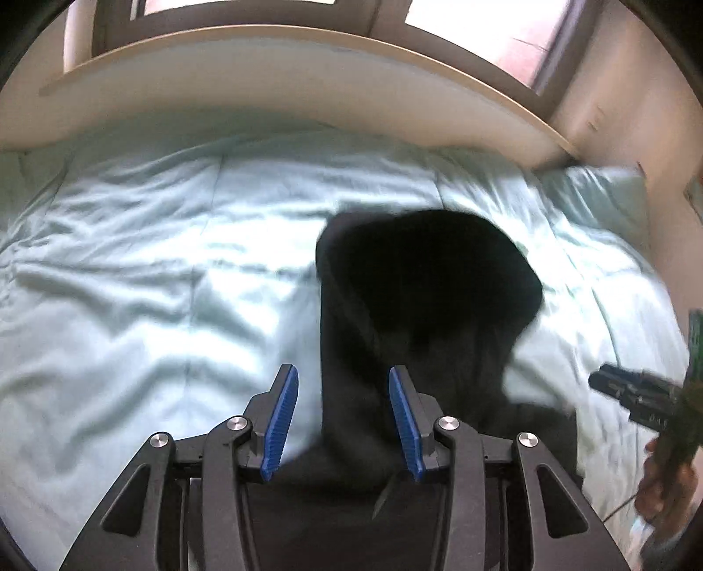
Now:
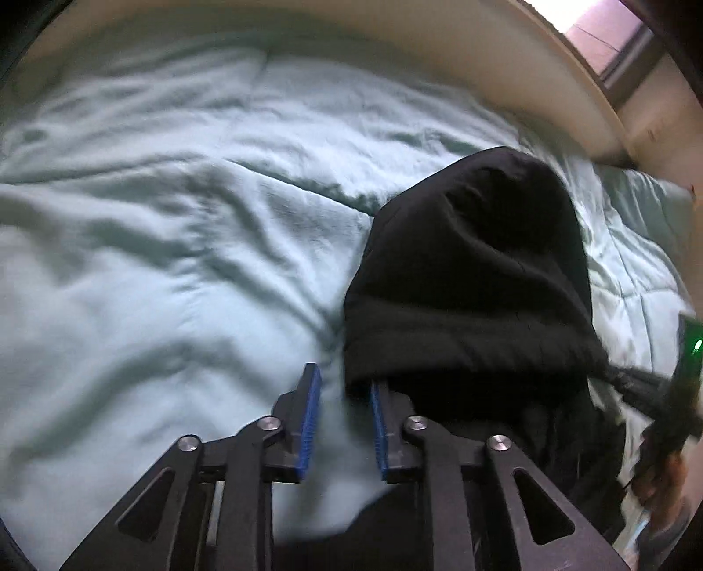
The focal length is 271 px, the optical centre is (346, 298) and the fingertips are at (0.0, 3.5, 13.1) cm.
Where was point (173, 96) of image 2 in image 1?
[163, 207]
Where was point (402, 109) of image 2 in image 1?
[320, 188]
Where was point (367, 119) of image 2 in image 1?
[293, 205]
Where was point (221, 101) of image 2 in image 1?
[194, 210]
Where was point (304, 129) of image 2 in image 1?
[249, 225]
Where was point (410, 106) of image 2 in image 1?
[327, 183]
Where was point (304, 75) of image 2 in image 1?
[247, 177]
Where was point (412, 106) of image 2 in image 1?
[328, 183]
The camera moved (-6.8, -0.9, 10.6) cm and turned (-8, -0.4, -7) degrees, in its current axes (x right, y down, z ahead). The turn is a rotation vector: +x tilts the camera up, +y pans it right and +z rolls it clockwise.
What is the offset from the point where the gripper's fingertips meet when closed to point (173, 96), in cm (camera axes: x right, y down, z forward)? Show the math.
Match in image 1: (163, 207)
Lens distortion: too large to triangulate
Depth by eye ≈ 14.1 cm
Right of the camera ≈ -14.3 cm
Down from the camera ≈ -16.7 cm
Offset = (right, down, depth) - fingertips = (-14.3, -16.7, 14.1) - (0.0, 3.5, 13.1) = (-14.3, -20.2, 1.0) cm
Between the fingers? no
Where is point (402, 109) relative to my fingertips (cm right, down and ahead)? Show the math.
Match in image 1: (320, 188)
Lens distortion: too large to triangulate
Depth by eye ≈ 22.2 cm
Right of the camera ≈ 5.7 cm
Down from the camera ≈ -19.3 cm
Offset = (right, down, depth) - fingertips = (5.7, -19.3, 22.2) - (0.0, 3.5, 13.1) = (5.7, -22.8, 9.1) cm
Between the fingers? no
